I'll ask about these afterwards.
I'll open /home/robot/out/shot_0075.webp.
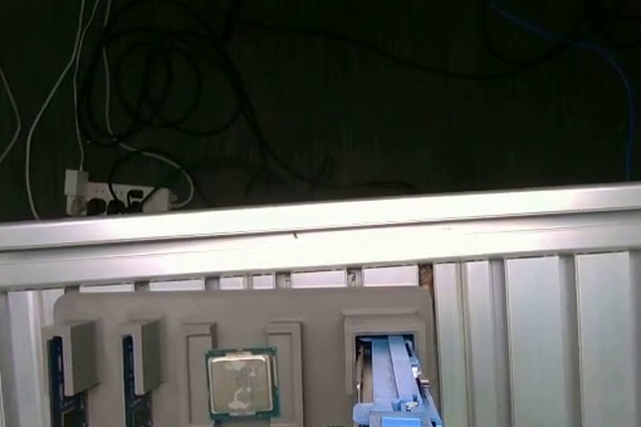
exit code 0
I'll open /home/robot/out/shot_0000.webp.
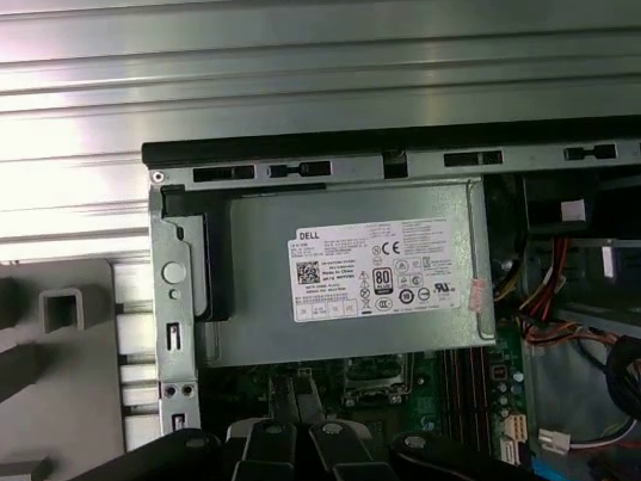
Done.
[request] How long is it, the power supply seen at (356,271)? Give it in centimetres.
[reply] 12cm
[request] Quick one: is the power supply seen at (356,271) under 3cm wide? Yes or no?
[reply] No
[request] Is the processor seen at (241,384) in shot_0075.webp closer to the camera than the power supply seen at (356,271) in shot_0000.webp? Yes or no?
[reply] No
